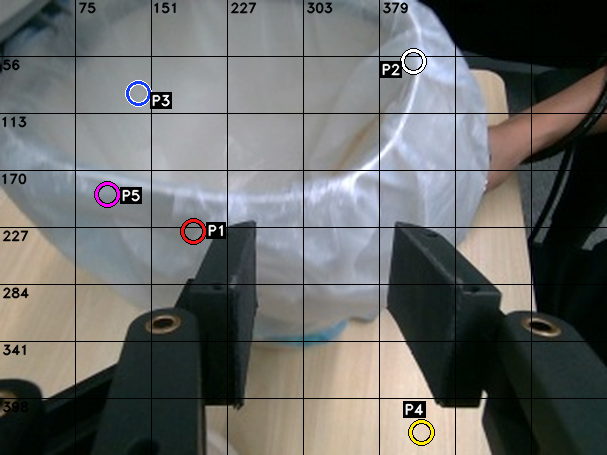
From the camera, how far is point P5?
169 millimetres.

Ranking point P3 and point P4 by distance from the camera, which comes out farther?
Point P4.

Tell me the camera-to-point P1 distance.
165 millimetres.

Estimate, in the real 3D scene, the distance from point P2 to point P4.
283 millimetres.

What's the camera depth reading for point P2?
205 millimetres.

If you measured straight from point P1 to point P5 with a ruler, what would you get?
41 millimetres.

